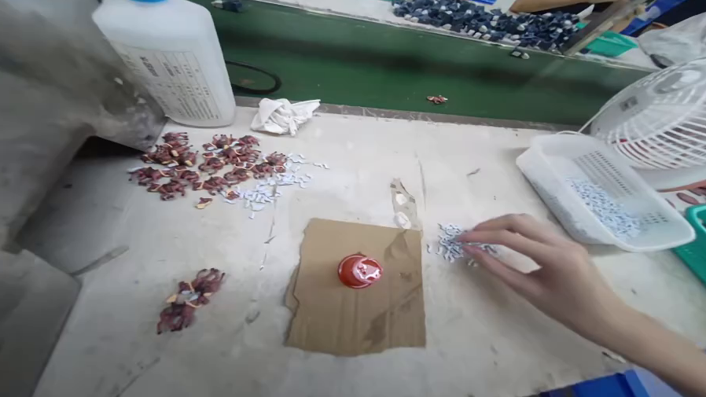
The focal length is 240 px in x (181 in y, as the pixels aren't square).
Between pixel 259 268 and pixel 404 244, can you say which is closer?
pixel 259 268

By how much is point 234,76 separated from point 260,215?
0.28 meters

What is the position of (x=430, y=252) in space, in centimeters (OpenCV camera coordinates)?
(8.5, 7.7, 28.7)

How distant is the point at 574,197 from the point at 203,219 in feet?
1.42

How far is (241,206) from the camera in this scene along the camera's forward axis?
0.25 meters

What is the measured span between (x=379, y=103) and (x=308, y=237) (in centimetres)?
48.5

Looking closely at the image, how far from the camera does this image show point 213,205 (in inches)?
9.67

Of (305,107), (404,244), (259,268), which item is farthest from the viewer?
(305,107)

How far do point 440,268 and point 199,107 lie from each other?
1.119 ft

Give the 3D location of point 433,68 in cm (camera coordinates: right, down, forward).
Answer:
(21.1, -44.6, 58.8)

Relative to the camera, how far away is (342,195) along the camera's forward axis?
292 millimetres

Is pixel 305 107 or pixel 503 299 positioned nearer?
pixel 503 299

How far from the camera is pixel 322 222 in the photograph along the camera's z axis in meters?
0.27

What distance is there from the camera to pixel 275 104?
27.3 cm

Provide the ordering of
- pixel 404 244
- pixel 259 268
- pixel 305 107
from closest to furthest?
pixel 259 268 → pixel 404 244 → pixel 305 107

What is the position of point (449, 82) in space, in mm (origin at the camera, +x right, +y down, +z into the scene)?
(259, -411, 616)

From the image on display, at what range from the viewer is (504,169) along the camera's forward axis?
379mm

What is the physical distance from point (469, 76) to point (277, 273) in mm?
782

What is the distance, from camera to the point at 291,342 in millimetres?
217

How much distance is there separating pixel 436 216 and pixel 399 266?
0.307ft

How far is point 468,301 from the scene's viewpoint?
0.27 m

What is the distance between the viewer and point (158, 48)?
0.16 m

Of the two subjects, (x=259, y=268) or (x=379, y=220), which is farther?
(x=379, y=220)
